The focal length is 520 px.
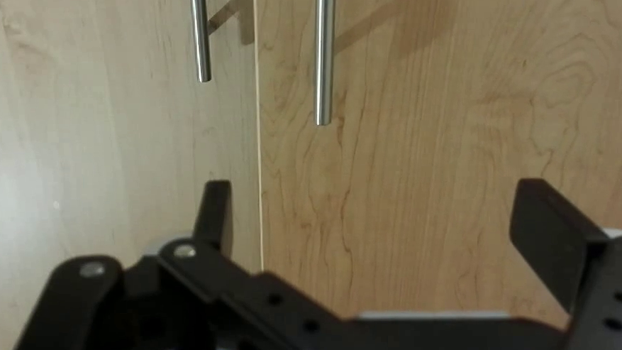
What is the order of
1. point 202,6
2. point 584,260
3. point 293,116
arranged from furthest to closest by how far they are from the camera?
point 293,116 > point 202,6 > point 584,260

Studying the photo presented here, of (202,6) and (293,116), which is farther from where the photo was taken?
(293,116)

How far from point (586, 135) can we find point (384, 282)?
9.17 inches

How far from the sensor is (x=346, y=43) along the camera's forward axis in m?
0.421

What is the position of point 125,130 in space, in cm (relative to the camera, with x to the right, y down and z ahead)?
(-18.0, -4.3, 49.2)

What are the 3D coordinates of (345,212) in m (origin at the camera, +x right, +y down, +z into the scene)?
(0.033, 0.036, 0.507)

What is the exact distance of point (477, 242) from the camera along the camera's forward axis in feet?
1.659

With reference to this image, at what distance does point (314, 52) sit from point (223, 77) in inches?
3.35

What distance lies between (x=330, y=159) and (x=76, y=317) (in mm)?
393

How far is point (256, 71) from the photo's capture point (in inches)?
17.48

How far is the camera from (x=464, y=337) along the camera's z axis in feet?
0.309

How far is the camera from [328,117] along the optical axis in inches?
17.48

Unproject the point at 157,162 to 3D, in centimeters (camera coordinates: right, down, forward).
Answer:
(-15.3, -1.2, 50.8)

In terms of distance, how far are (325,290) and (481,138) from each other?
22.9 cm

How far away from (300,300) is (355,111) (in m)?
0.369

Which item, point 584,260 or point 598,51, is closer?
point 584,260

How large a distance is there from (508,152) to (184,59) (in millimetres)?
291

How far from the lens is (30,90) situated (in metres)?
0.480

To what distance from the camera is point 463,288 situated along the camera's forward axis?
0.536 metres

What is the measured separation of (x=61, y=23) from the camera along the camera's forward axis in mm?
442

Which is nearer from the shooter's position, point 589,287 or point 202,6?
point 589,287

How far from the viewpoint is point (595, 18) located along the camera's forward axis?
390 millimetres

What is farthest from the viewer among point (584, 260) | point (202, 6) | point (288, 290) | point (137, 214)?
point (137, 214)
